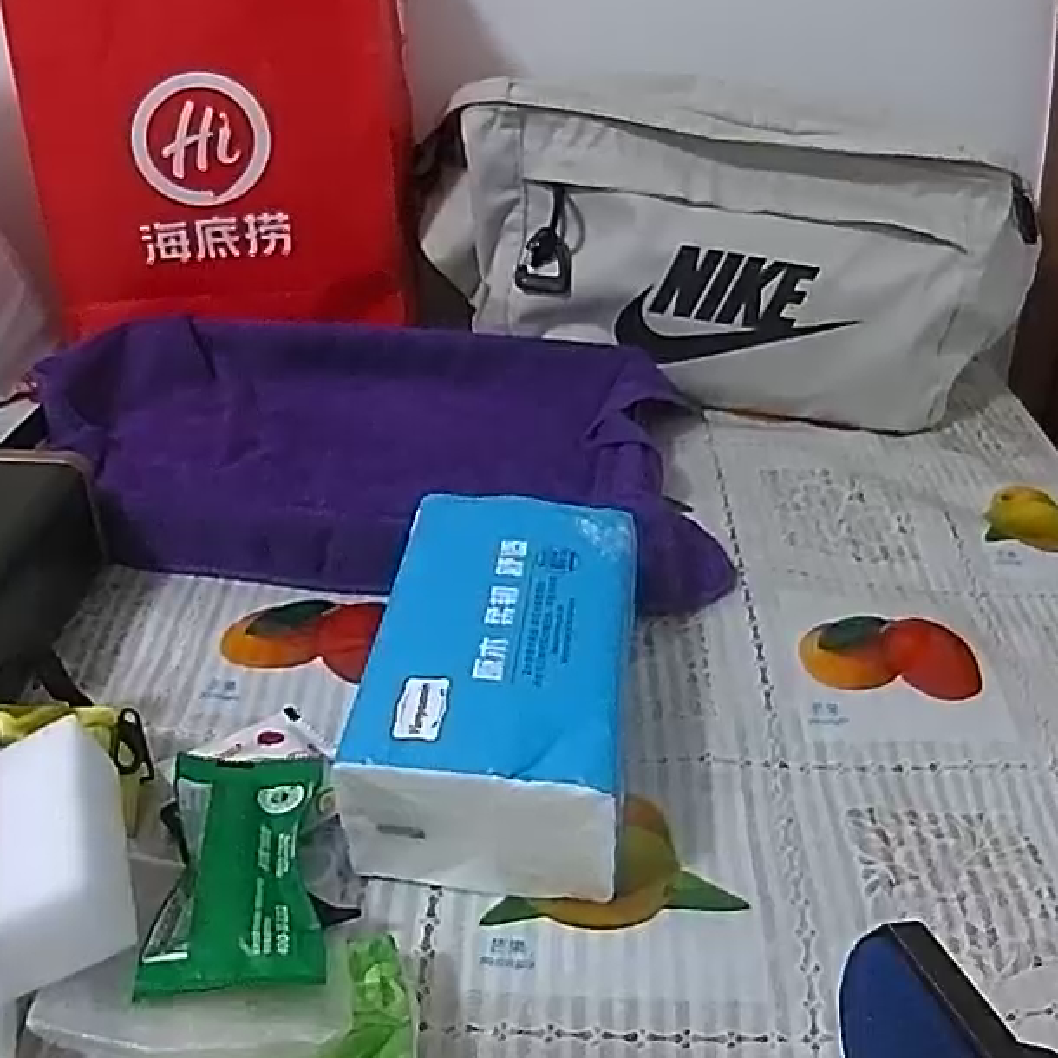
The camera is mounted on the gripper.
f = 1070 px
Making a two-panel strip of the green packet at pixel column 247, row 928 and the grey Nike pouch at pixel column 729, row 233 arranged as they are in the photo, which panel goes on the left, the green packet at pixel column 247, row 928 or the grey Nike pouch at pixel column 729, row 233?
Answer: the green packet
After a left-right flip of the image, is the green packet at pixel column 247, row 928 to the left or right of the grey Nike pouch at pixel column 729, row 233?
Answer: right
Is it correct to say that the grey Nike pouch at pixel column 729, row 233 sits nearer to the camera than the green packet at pixel column 247, row 928?
Answer: no
Would a stick that only spans the distance from the camera to the grey Nike pouch at pixel column 729, row 233 be long enough to touch the green packet at pixel column 247, row 928 from the camera?
Answer: yes
Of the two sideways gaps around the red bag at pixel column 208, row 99, is the gap to the left border the larger one?
Answer: no
If a banner gradually covered the image from the top down, which of the green packet at pixel column 247, row 928 or the grey Nike pouch at pixel column 729, row 233 would be hidden first?
Answer: the grey Nike pouch
